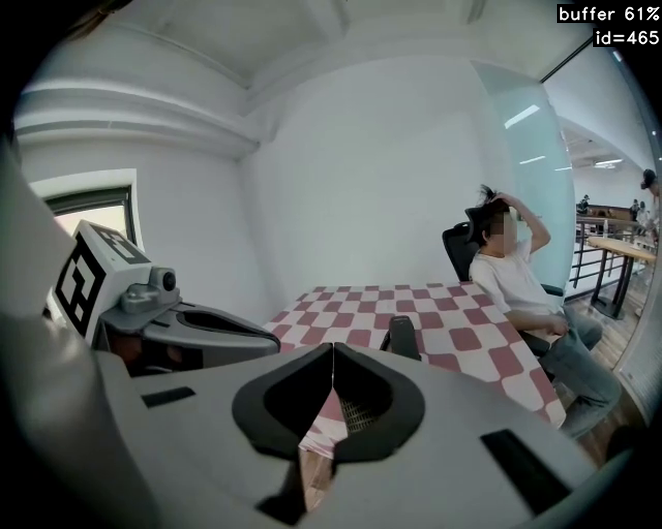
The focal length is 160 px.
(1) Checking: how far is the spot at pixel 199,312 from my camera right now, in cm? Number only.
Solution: 11.6
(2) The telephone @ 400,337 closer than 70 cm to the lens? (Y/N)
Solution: Y
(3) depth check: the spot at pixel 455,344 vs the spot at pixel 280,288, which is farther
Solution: spot at pixel 280,288
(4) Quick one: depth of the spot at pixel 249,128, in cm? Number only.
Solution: 101.8
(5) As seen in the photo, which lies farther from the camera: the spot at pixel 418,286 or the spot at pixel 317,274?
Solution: spot at pixel 317,274
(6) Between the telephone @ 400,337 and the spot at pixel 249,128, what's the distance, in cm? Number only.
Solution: 177.1
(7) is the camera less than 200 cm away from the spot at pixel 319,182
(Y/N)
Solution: Y
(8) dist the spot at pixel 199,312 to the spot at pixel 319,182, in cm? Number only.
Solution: 129.2
